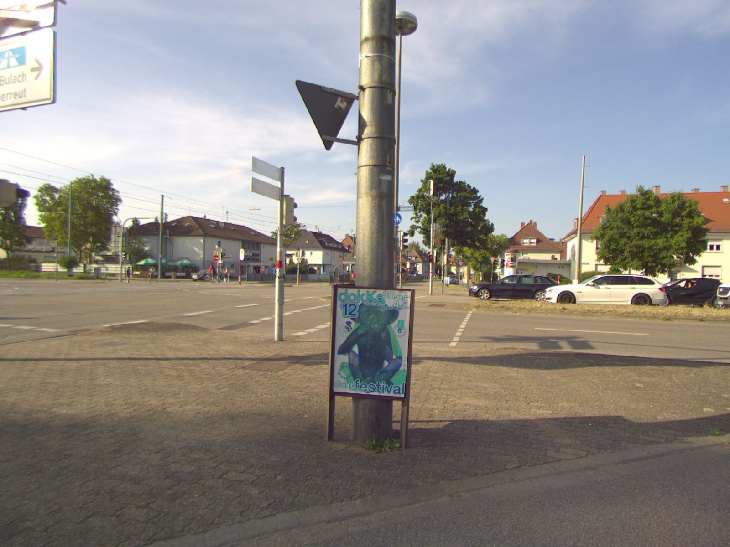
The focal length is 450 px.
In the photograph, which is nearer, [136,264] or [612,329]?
[612,329]

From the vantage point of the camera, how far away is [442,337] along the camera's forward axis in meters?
9.90

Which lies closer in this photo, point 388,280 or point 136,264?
point 388,280

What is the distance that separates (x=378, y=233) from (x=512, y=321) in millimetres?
9903

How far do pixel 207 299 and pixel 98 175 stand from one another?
65.4 metres

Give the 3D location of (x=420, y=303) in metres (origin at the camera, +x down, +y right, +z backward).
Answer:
(1.18, 2.25, -17.97)

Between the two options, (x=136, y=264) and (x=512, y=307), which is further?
(x=136, y=264)

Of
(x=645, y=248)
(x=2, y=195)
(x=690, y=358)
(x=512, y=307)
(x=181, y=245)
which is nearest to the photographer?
(x=2, y=195)

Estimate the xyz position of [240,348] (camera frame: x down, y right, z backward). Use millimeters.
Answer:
(1231, -2116, -7683)

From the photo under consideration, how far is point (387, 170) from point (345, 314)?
4.02ft

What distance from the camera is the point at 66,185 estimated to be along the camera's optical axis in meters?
66.3

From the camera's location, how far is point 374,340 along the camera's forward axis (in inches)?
144

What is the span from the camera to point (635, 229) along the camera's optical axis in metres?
38.7

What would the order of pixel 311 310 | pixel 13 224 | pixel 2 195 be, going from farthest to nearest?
pixel 13 224 → pixel 311 310 → pixel 2 195

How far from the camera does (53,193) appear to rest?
219 feet

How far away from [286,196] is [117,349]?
4067mm

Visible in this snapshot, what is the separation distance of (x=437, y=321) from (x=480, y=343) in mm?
3847

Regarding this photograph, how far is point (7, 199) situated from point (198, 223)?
7068 centimetres

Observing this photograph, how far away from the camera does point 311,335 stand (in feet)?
32.2

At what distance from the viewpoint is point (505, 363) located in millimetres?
6902

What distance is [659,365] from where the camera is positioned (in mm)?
6665

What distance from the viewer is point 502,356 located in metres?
7.38

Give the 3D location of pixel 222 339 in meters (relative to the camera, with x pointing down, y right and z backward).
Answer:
(1.21, -2.72, -8.64)
